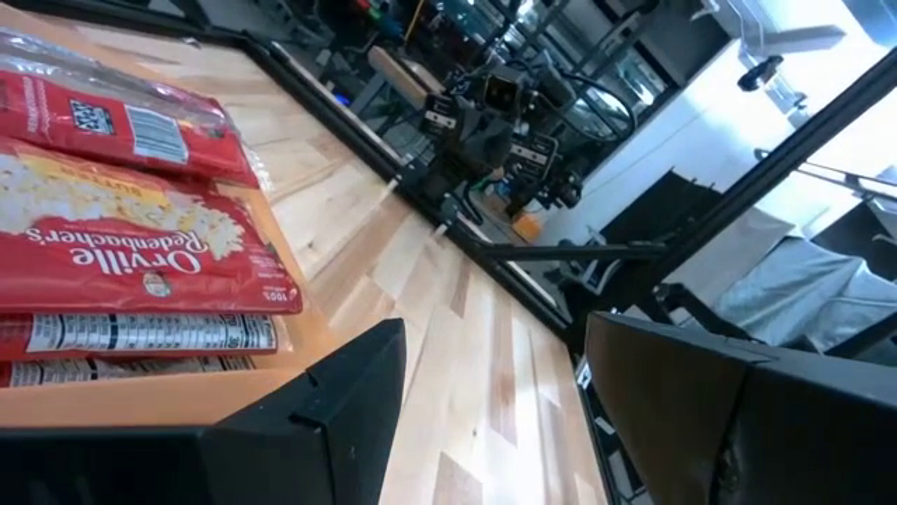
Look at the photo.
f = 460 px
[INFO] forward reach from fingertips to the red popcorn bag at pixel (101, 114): 18.7 cm.
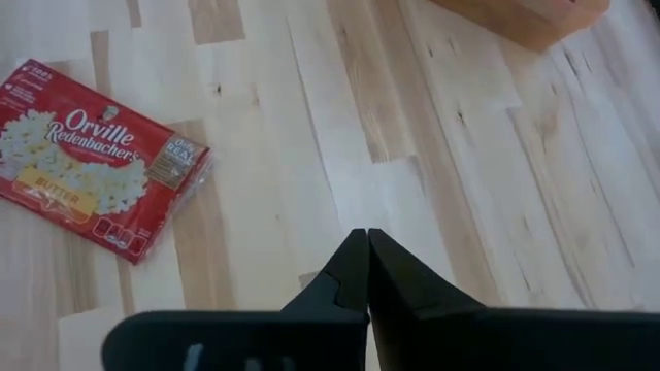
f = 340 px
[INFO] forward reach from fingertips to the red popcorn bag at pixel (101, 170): 15.2 cm.
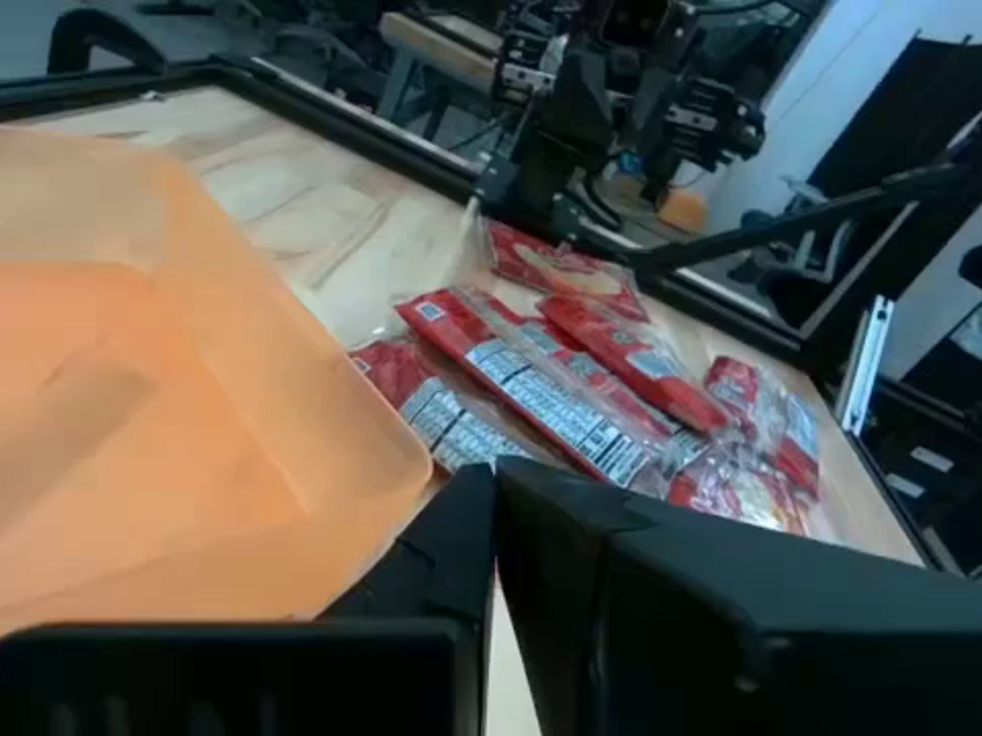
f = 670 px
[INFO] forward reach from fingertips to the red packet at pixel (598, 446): 23.0 cm.
